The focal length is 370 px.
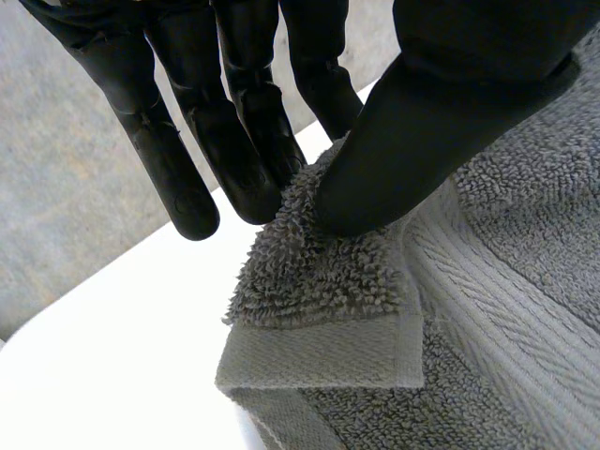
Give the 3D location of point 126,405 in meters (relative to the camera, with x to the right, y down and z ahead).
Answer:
(-0.135, 0.137, 0.282)

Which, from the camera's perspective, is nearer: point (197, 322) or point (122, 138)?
point (197, 322)

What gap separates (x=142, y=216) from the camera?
2.072ft

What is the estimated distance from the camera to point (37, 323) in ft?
1.817

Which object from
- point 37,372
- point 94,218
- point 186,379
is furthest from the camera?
point 94,218

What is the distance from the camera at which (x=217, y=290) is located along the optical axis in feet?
1.190

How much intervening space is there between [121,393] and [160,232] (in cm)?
36.0

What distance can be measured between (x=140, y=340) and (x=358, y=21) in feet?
2.266

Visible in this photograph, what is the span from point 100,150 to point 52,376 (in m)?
0.346

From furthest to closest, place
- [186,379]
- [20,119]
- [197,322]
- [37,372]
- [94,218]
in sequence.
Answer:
[94,218] > [20,119] > [37,372] > [197,322] > [186,379]

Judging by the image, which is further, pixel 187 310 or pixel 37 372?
pixel 37 372

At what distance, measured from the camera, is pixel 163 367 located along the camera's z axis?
299 millimetres

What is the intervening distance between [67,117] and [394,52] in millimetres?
627

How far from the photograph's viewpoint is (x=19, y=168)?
0.540 metres

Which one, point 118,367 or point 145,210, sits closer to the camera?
point 118,367

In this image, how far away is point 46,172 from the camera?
1.824 ft

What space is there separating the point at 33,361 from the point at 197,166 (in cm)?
37.1

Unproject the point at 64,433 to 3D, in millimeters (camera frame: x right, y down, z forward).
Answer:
(-190, 165, 292)

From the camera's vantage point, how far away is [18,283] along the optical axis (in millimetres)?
575

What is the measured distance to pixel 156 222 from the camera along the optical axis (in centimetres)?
64.4

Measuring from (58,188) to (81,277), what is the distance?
150 millimetres

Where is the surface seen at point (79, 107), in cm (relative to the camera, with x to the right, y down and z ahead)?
(-33.7, -18.4, 55.5)

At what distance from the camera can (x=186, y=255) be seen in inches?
19.03
